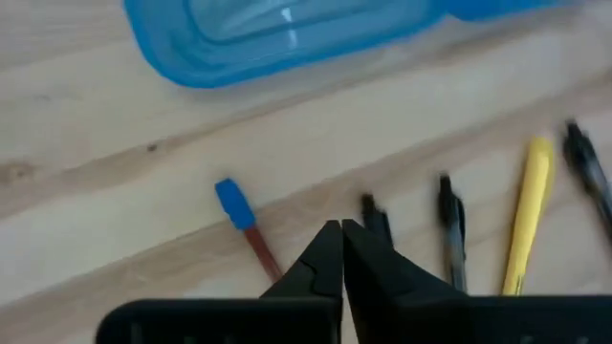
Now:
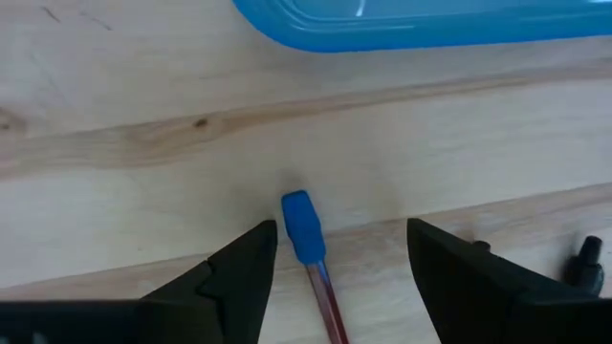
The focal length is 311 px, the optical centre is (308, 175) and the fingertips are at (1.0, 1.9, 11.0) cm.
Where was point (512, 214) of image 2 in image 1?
[388, 168]
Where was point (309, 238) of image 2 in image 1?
[240, 211]
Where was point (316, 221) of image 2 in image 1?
[242, 198]
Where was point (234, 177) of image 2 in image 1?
[183, 178]
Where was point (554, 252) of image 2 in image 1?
[426, 192]
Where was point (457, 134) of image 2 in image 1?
[322, 126]
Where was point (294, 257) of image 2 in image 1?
[233, 227]
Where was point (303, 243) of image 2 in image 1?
[236, 215]
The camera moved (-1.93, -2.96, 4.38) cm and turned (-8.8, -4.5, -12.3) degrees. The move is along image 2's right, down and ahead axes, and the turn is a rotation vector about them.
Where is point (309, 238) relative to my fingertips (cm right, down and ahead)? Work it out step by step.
Same point in image 1: (240, 211)
Lens distortion: small
Without the rotation = (240, 211) rotated by (8.8, 4.5, 12.3) degrees = (264, 151)
Disparity in y = 151 − 238 = -87 px
Pixels from centre = 151 − 175 = -24 px
Depth = (focal length × move down − pixels from centre × move ahead) ÷ disparity = (311 × (-2.96) − (-24) × 4.38) ÷ (-87) = (-920.56 − (-105.12)) ÷ (-87) = -815.44 ÷ (-87) = 9.4 cm
Right of the camera = (x − centre x) × depth ÷ focal length = (309 − 308) × 9.4 ÷ 311 = 0.0 cm
Down from the camera = (y − centre y) × depth ÷ focal length = (238 − 175) × 9.4 ÷ 311 = 1.9 cm
From the fingertips = (right, down, depth) − fingertips = (0.0, 1.9, 9.4) − (1.0, 1.9, 11.0) = (-1.0, 0.0, -1.6) cm
Would closing now pinch that exact spot? yes
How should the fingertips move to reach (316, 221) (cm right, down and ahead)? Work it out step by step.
Same point in image 1: (242, 198)
Lens distortion: small
Without the rotation = (242, 198) rotated by (8.8, 4.5, 12.3) degrees = (269, 139)
Disparity in y = 139 − 221 = -82 px
Pixels from centre = 139 − 175 = -36 px
Depth = (focal length × move down − pixels from centre × move ahead) ÷ disparity = (311 × (-2.96) − (-36) × 4.38) ÷ (-82) = (-920.56 − (-157.68)) ÷ (-82) = -762.88 ÷ (-82) = 9.3 cm
Right of the camera = (x − centre x) × depth ÷ focal length = (316 − 308) × 9.3 ÷ 311 = 0.2 cm
Down from the camera = (y − centre y) × depth ÷ focal length = (221 − 175) × 9.3 ÷ 311 = 1.4 cm
From the fingertips = (right, down, depth) − fingertips = (0.2, 1.4, 9.3) − (1.0, 1.9, 11.0) = (-0.8, -0.5, -1.7) cm
Would closing now pinch that exact spot? maybe
